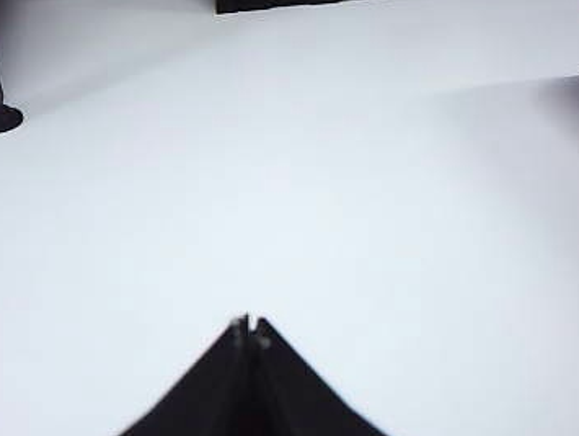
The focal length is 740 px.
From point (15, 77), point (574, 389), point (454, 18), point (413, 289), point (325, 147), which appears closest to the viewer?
point (574, 389)

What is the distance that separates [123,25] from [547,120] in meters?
0.295

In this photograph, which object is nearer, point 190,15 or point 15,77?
point 15,77

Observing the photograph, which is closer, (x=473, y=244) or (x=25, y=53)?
(x=473, y=244)

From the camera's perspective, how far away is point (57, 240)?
319 mm

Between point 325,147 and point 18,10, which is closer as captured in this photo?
point 325,147

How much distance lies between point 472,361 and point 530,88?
0.225m

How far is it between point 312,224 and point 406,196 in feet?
0.160

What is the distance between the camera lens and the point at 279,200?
1.123 feet

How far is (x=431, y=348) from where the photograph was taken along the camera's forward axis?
26.6cm

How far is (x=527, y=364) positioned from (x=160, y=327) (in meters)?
0.130

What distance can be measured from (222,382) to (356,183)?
0.256m

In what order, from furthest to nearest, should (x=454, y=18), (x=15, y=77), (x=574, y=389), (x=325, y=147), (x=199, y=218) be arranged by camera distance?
(x=454, y=18)
(x=15, y=77)
(x=325, y=147)
(x=199, y=218)
(x=574, y=389)

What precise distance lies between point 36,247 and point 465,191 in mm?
194

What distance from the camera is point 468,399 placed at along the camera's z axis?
0.814 ft

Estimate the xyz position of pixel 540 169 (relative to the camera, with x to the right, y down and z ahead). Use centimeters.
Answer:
(12.0, -2.4, 36.3)

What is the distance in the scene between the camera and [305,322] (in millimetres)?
277

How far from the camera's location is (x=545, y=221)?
32.7 centimetres

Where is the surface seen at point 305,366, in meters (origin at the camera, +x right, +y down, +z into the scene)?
(0.002, 0.022, 0.110)

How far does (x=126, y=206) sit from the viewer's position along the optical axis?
1.114 ft

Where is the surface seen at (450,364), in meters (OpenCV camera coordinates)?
(0.055, 0.050, 0.260)

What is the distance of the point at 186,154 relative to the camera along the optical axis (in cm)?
37.6

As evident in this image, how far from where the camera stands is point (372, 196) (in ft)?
1.129
